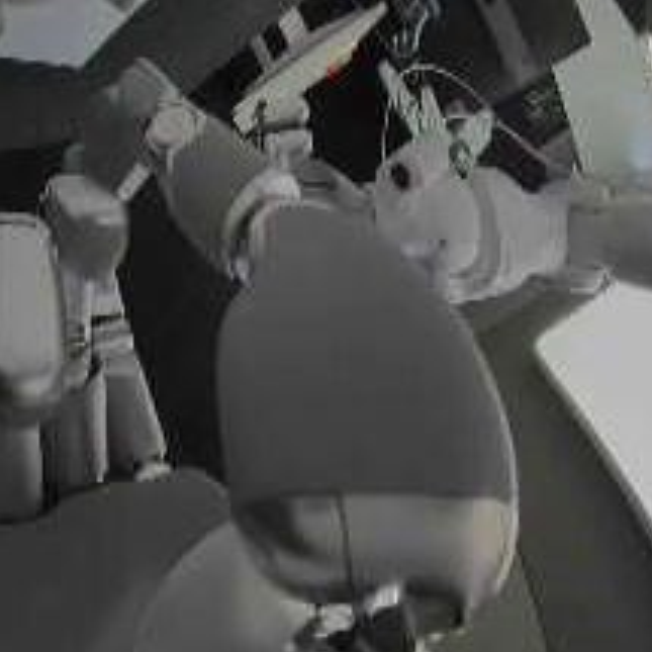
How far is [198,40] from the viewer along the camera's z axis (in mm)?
449

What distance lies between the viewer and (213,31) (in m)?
0.456

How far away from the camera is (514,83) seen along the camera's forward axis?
112.0 cm

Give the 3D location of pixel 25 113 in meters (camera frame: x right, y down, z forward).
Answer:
(-0.264, -0.153, 0.275)

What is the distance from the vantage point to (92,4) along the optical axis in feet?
0.683

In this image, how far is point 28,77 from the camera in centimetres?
23.0

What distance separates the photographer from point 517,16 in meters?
1.066

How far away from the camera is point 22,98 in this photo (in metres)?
0.247

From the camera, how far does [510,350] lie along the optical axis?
2.550 m

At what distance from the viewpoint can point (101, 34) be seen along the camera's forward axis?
0.255 meters

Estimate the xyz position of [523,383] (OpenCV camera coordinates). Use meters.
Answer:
(1.184, 0.294, 2.418)
